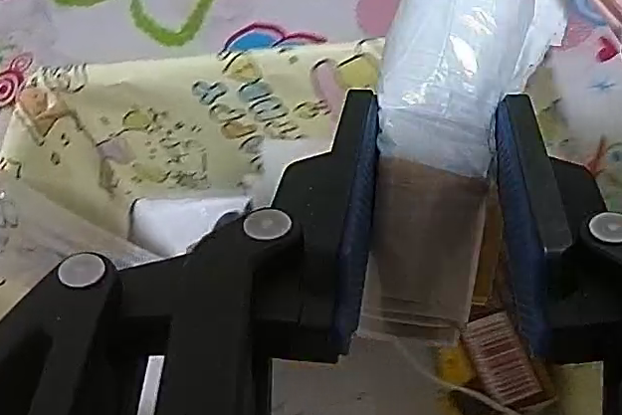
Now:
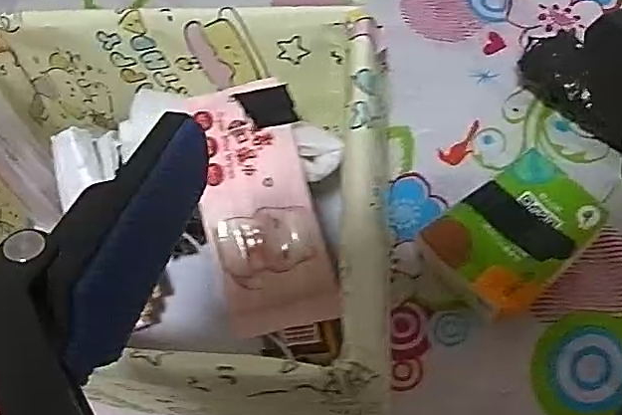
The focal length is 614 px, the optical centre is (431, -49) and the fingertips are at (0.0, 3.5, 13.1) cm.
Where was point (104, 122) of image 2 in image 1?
[194, 183]
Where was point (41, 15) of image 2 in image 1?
[111, 68]
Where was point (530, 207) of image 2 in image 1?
out of view
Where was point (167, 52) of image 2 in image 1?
[286, 98]
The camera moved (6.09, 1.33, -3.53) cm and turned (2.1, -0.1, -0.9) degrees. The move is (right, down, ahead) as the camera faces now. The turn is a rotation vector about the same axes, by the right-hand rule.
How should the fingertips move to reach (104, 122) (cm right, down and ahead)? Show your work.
Same point in image 1: (194, 183)
Lens distortion: too large to triangulate
Depth by eye ≈ 26.2 cm
Right of the camera ≈ -16.0 cm
Down from the camera ≈ 8.4 cm
Offset = (right, down, depth) - fingertips = (-16.0, 8.4, 26.2) - (0.0, 3.5, 13.1) = (-16.0, 4.9, 13.1) cm
Would the fingertips close on that exact spot? no
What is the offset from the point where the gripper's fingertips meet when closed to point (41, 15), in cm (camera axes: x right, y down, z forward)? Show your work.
Same point in image 1: (111, 68)
Lens distortion: too large to triangulate
Depth by eye ≈ 24.3 cm
Right of the camera ≈ -18.2 cm
Down from the camera ≈ 3.0 cm
Offset = (right, down, depth) - fingertips = (-18.2, 3.0, 24.3) - (0.0, 3.5, 13.1) = (-18.2, -0.5, 11.2) cm
Would the fingertips close on that exact spot? no
